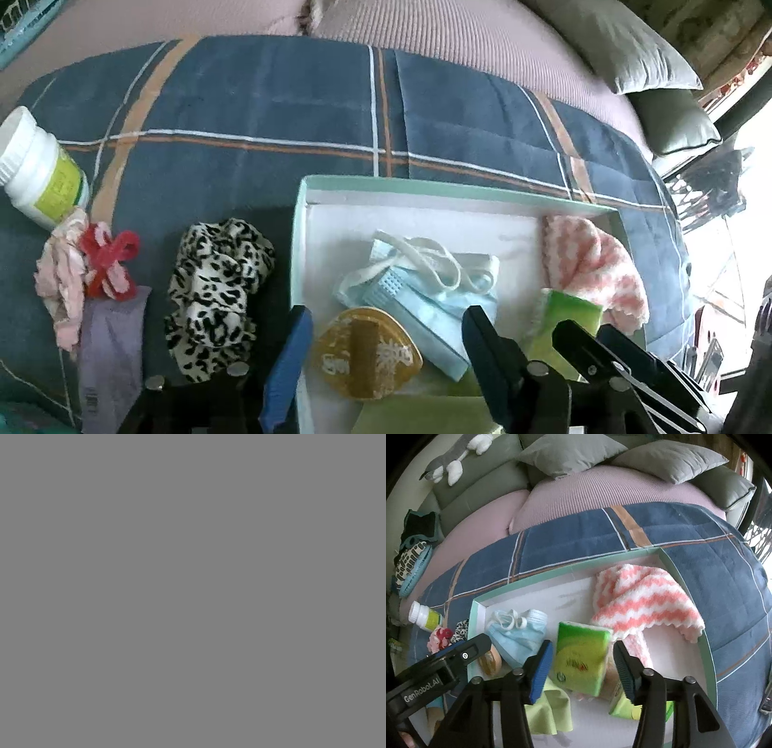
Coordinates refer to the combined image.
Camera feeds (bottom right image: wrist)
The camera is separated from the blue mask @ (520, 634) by 0.161 metres.
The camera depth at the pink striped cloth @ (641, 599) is 0.130 metres.
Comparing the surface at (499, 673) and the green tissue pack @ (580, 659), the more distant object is the surface at (499, 673).
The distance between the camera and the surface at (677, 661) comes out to 0.131 metres.
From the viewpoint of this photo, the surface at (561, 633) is 0.132 metres away.
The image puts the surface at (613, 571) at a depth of 0.176 metres.
